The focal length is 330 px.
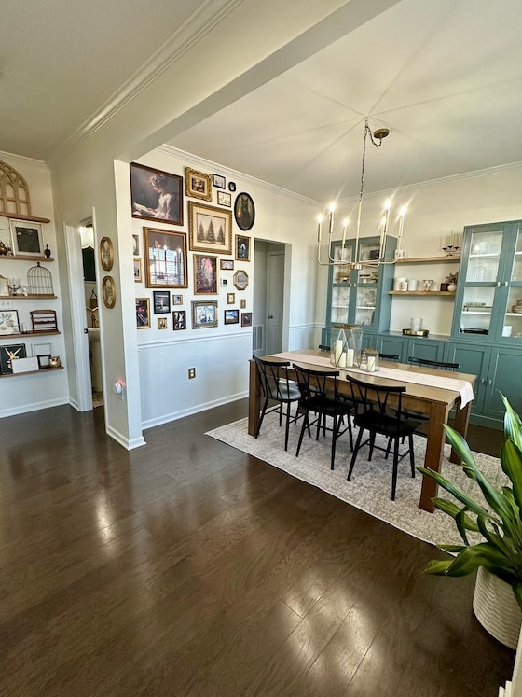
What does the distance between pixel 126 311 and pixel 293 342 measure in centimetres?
292

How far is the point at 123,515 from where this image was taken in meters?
2.17

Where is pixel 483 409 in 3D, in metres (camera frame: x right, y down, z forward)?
(2.55, 0.70, 3.80)

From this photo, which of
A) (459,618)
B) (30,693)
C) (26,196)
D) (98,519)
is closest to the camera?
(30,693)

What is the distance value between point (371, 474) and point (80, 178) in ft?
12.6

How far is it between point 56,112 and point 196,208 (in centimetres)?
143

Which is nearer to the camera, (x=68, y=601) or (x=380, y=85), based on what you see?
(x=68, y=601)

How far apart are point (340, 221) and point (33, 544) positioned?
5124 millimetres

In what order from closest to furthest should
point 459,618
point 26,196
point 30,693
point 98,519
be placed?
point 30,693 < point 459,618 < point 98,519 < point 26,196

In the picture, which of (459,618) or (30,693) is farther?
(459,618)

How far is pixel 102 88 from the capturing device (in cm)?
229

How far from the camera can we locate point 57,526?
204 cm

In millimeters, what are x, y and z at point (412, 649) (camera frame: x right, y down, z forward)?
(642, 1281, 1401)

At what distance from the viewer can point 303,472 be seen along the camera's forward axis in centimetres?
273

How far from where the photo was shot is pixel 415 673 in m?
1.31

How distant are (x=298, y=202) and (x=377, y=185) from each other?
3.66ft

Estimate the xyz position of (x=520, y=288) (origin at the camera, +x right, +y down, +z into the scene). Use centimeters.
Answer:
(288, -66, 370)

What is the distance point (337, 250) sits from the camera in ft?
15.9

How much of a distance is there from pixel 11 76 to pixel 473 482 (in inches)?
176

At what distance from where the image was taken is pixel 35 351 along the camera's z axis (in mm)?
3872

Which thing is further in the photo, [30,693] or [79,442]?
[79,442]

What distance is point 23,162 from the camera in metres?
3.54

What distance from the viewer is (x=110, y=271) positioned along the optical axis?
291 cm
